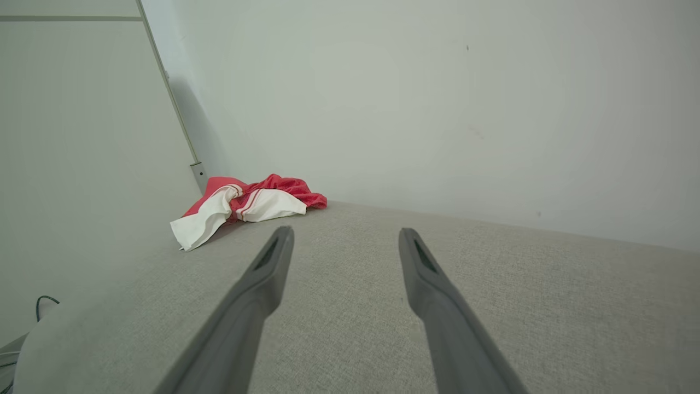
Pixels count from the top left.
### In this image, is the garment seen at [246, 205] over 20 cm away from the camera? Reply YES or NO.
YES

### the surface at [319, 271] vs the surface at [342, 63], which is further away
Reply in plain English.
It would be the surface at [342, 63].

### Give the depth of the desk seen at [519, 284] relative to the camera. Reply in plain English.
Estimated at 25.5 cm.

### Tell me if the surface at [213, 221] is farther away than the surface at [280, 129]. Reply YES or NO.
NO

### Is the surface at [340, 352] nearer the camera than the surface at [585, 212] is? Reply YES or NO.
YES

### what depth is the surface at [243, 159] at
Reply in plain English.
96.6 cm, roughly.

